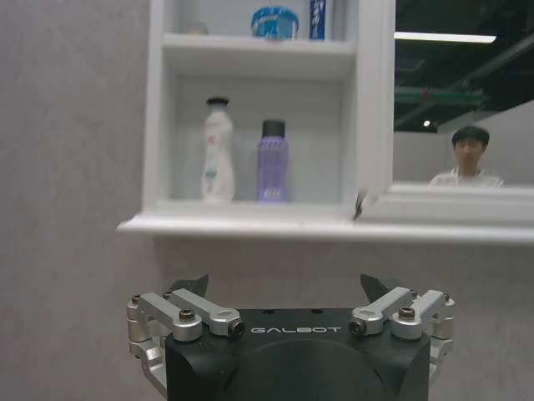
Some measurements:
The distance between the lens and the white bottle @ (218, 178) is 45.4 cm.
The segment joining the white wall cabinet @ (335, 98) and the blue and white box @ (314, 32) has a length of 10.3 cm.
